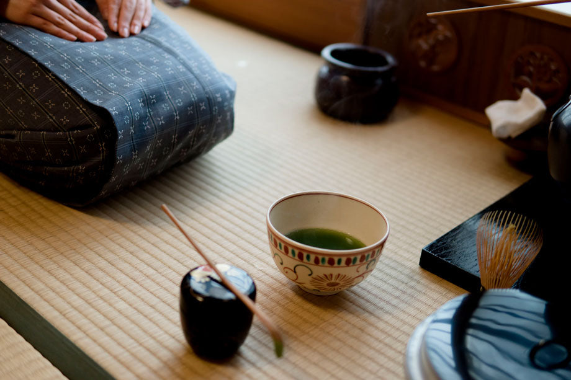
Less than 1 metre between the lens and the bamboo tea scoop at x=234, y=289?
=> yes
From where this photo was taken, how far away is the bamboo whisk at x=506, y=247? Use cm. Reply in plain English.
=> The z-distance from the camera to the bamboo whisk at x=506, y=247 is 92.0 centimetres.
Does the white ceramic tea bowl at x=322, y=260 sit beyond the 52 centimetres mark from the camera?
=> yes
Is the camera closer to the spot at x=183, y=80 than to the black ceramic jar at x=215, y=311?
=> no
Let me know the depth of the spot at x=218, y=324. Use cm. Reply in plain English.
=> The estimated depth of the spot at x=218, y=324 from the camera is 79.5 centimetres.
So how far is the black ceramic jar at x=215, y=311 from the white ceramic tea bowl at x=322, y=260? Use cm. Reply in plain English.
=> The direct distance between the black ceramic jar at x=215, y=311 and the white ceramic tea bowl at x=322, y=260 works out to 11.9 centimetres.
